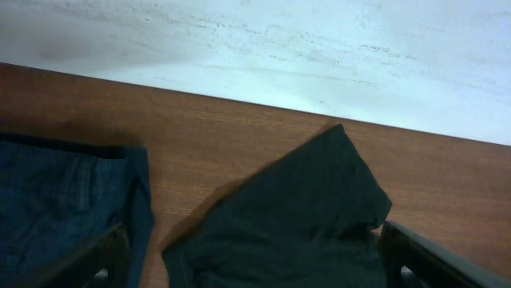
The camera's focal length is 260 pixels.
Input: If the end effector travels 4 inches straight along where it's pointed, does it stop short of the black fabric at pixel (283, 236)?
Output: yes
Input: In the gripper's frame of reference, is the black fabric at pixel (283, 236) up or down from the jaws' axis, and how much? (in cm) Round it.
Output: 16 centimeters down
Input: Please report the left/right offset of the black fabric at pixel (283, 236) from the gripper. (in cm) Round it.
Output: 3 centimeters right
